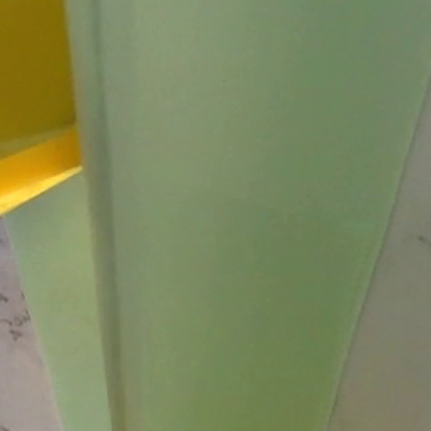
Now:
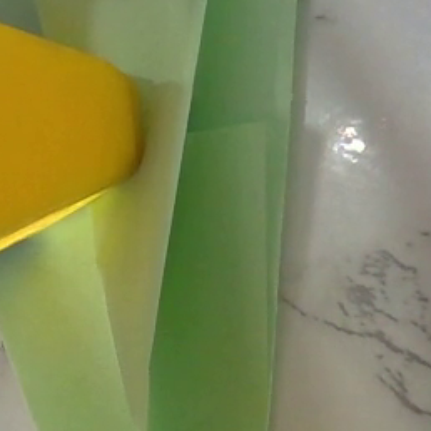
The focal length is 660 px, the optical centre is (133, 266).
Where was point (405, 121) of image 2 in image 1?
out of view
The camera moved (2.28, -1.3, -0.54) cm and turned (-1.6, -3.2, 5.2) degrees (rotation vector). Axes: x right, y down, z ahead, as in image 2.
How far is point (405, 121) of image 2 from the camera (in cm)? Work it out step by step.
In image 1: out of view, so can't triangulate
Depth by eye ≈ 7.6 cm
